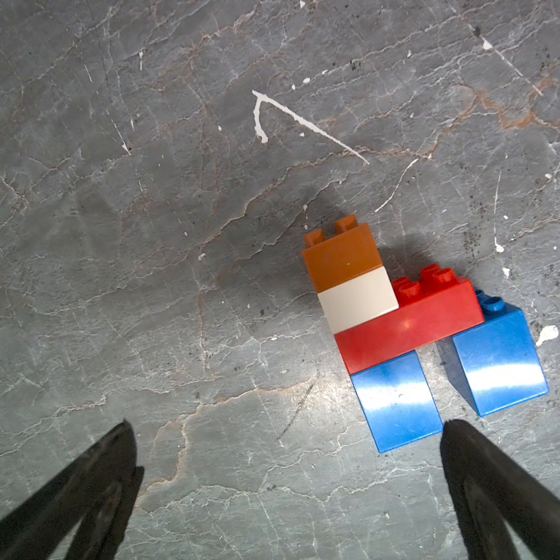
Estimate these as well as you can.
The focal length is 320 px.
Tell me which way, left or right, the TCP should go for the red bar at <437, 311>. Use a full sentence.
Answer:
Relative to the end effector, the red bar at <437, 311> falls on the right.
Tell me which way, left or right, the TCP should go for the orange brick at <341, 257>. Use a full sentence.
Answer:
Relative to the end effector, the orange brick at <341, 257> falls on the right.
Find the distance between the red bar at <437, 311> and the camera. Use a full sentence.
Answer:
The red bar at <437, 311> lies at roughly 136 mm from the camera.
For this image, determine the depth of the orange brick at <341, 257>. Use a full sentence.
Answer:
The camera depth at the orange brick at <341, 257> is 136 mm.
